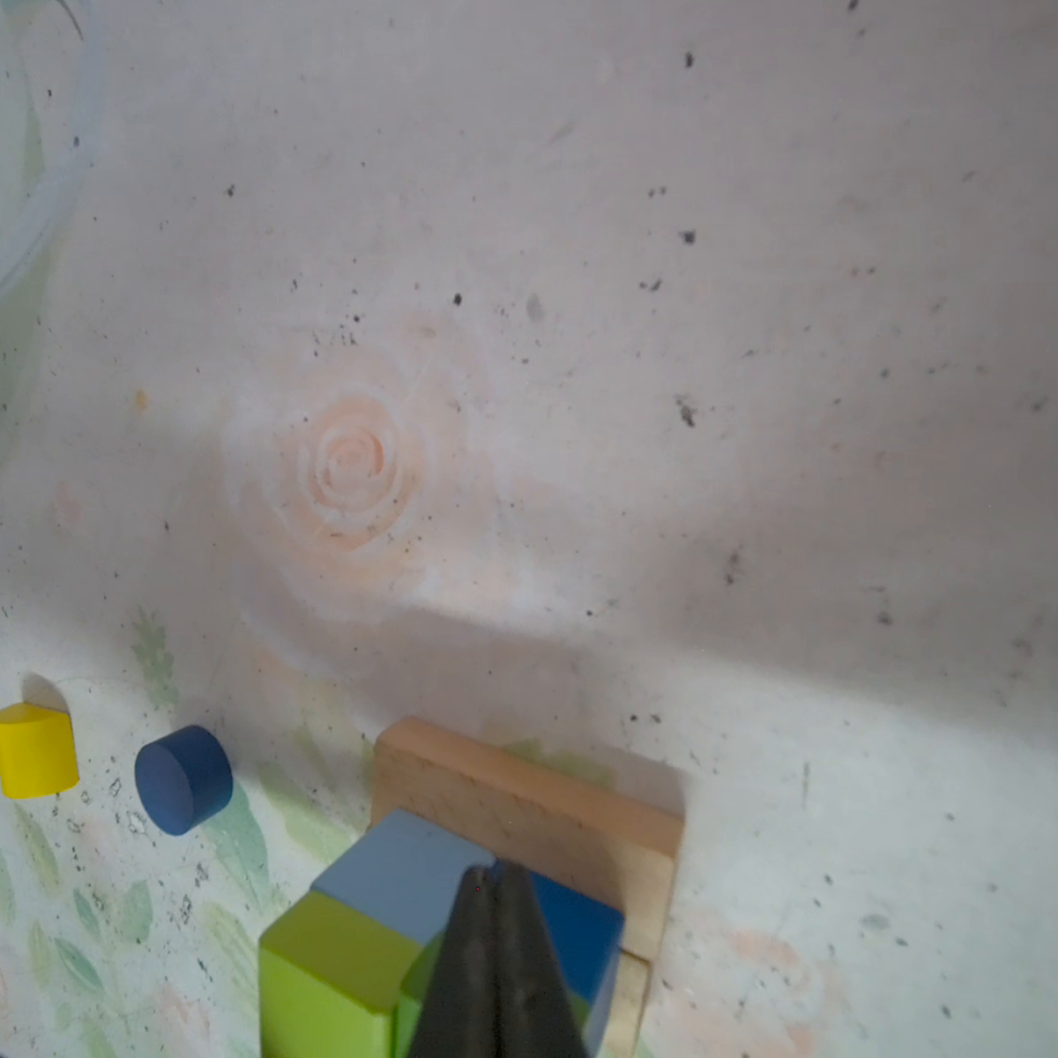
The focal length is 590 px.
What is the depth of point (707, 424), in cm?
11.8
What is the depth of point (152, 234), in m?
0.180
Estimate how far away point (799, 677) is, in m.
0.117
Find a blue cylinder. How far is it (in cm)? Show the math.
Location: (182, 778)
Endpoints: (141, 801), (227, 758)
Span in pixels = √((227 - 141)² + (801 - 758)²) = 96 px
True span ≈ 3.1 cm
Depth = focal length × true span / span in pixels = 590 × 3.1 / 96 = 19.1 cm
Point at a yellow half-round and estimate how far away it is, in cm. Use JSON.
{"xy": [32, 750], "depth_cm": 23.6}
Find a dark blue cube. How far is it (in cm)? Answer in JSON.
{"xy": [578, 915], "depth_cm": 12.4}
